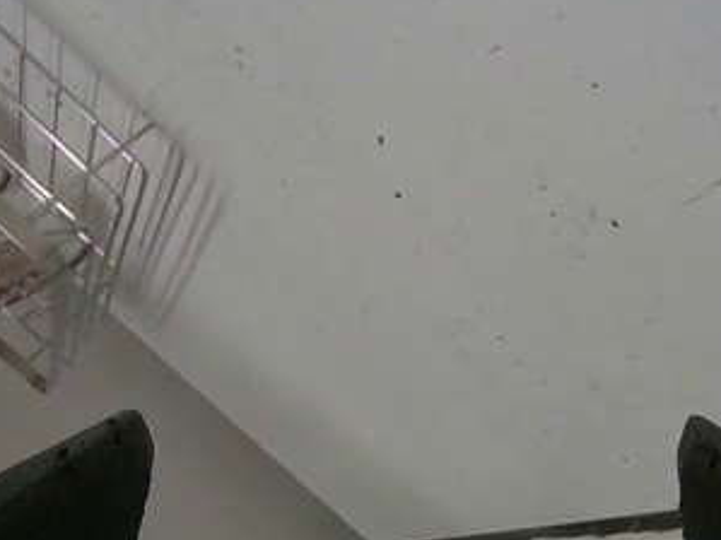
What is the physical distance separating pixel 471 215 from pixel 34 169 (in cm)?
47.8

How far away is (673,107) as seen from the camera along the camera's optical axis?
1.048 ft

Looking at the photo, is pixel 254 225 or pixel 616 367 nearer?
pixel 616 367

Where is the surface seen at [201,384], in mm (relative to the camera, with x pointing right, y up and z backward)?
(-158, -116, -964)

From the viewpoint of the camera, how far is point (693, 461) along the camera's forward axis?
13.3 cm

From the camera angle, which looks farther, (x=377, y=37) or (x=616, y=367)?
(x=616, y=367)

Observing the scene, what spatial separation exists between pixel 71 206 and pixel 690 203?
0.590 metres

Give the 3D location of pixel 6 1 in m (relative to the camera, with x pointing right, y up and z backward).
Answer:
(-0.216, 0.164, -0.611)

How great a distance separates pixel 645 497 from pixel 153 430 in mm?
655

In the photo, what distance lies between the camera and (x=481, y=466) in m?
0.654

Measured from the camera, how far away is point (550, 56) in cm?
34.2

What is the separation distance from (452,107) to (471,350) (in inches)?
7.27

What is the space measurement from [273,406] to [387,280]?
349 millimetres

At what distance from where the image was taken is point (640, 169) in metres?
0.351

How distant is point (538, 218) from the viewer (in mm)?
412

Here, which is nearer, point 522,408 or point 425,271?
point 425,271

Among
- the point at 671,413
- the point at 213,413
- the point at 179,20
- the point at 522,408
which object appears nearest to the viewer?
the point at 671,413

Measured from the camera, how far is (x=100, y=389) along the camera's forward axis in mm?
1048

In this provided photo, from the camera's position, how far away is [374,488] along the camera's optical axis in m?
0.848

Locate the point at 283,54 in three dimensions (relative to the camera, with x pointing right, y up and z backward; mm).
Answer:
(-35, 100, -454)

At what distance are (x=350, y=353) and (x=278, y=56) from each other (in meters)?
0.260

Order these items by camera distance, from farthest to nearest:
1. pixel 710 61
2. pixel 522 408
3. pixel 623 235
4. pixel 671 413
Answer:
pixel 522 408
pixel 671 413
pixel 623 235
pixel 710 61

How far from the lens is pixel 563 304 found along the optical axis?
1.468 ft
